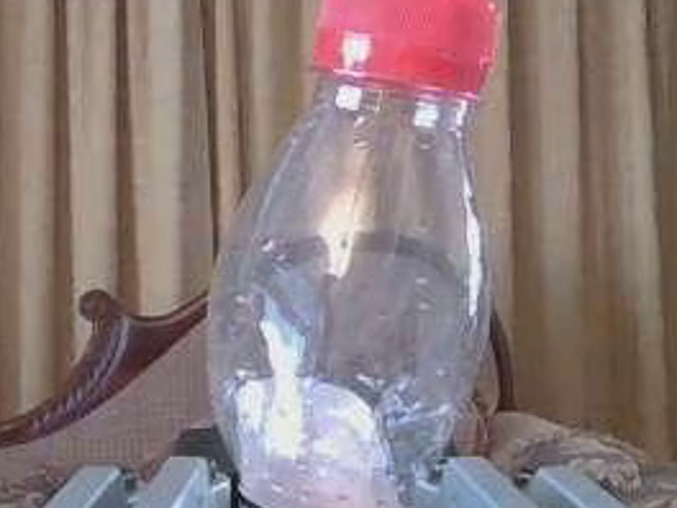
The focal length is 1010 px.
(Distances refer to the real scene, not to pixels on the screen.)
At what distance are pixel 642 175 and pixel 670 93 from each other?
0.254 m

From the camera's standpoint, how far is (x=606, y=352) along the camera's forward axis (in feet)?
8.641

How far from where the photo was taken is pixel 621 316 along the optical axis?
262.3 centimetres

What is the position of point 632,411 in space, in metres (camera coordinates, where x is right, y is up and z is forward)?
(0.735, -0.395, 2.602)

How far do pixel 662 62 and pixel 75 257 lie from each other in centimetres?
159.3

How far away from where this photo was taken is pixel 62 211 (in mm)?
2459

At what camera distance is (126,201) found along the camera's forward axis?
244.4 cm

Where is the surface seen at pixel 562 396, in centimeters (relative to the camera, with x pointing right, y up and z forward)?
(56.5, -35.9, 261.1)

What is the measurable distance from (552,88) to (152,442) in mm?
1412

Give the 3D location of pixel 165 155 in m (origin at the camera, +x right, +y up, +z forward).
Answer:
(-0.423, 0.243, 2.424)

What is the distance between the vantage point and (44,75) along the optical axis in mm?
2425

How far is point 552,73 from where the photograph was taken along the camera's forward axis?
262.1cm

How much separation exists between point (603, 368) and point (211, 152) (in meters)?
1.141

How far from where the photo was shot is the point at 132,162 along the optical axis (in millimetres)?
2442

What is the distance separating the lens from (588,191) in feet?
8.717

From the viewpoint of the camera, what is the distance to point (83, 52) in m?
2.427

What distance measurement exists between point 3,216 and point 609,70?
159.2 cm

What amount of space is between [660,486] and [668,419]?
1344mm
